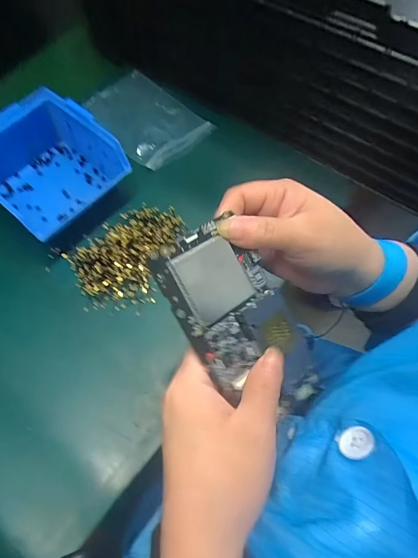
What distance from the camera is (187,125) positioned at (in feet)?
1.40

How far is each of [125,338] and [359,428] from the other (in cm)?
20.1

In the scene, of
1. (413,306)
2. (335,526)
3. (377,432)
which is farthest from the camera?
(413,306)

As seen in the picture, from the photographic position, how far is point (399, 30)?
0.30 m

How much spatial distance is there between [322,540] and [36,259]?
1.085 feet

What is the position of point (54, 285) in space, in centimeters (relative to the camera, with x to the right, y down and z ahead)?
(-15.8, 0.8, 33.4)

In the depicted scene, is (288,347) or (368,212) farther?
(368,212)

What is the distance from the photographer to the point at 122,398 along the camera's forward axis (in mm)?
287

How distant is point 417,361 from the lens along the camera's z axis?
216mm

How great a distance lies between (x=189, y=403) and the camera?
17.0 cm

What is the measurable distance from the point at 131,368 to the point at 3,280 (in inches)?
6.43

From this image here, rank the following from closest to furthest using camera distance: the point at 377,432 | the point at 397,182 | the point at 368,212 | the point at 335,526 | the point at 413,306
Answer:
the point at 335,526 < the point at 377,432 < the point at 413,306 < the point at 397,182 < the point at 368,212

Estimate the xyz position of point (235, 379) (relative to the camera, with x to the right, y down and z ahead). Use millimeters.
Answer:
(14, 59, 197)

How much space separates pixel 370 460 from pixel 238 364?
0.08 meters

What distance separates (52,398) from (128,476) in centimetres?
9.3

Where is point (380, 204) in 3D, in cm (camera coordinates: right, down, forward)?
(18.3, -7.9, 40.3)

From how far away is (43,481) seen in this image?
9.96 inches

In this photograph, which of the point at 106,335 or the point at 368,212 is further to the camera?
the point at 368,212

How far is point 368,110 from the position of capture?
35.0 centimetres

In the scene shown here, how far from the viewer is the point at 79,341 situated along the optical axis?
30.7 cm

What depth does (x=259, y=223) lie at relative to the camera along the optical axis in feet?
0.67

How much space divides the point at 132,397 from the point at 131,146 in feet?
1.04

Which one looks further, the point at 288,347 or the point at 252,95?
the point at 252,95
